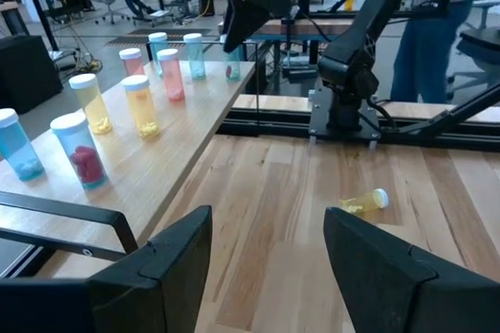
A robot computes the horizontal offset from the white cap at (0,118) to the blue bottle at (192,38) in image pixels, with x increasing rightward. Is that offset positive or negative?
positive
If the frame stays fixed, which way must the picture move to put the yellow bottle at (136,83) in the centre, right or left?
right
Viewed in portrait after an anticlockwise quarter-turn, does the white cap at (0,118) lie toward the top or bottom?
bottom
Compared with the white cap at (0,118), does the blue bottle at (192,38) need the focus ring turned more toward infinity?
yes
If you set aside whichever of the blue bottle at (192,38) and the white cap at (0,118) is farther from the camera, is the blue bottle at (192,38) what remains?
no
